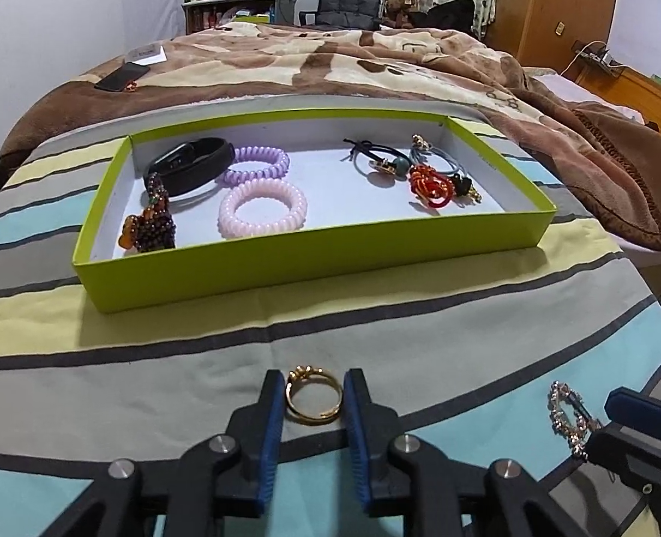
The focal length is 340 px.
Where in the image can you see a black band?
[192,167]

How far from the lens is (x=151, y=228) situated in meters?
0.153

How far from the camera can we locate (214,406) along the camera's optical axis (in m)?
0.114

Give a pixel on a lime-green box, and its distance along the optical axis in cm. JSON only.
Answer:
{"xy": [317, 263], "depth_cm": 15.4}

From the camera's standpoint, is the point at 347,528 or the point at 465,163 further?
the point at 465,163

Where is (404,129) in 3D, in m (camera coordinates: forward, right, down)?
(0.279, 0.068, -0.125)

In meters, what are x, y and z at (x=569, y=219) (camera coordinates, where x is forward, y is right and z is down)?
(0.243, 0.213, -0.048)

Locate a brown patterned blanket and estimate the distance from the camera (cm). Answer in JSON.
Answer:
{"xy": [426, 66], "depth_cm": 92.0}

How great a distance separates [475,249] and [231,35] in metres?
1.351

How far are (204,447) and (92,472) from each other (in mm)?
68

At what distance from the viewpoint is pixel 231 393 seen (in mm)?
118

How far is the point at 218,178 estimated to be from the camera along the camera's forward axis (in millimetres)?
218

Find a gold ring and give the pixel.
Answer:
[314, 397]

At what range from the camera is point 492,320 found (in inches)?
6.19

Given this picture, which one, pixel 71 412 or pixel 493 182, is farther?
pixel 493 182

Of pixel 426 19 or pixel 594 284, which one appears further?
pixel 426 19

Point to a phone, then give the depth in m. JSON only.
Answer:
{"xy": [121, 78], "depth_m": 0.600}

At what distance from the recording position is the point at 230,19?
183.7 centimetres

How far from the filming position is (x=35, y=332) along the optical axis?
12.0 centimetres

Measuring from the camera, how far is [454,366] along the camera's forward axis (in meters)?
0.137

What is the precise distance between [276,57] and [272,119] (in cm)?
65.9

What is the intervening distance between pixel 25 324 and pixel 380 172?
0.253 m
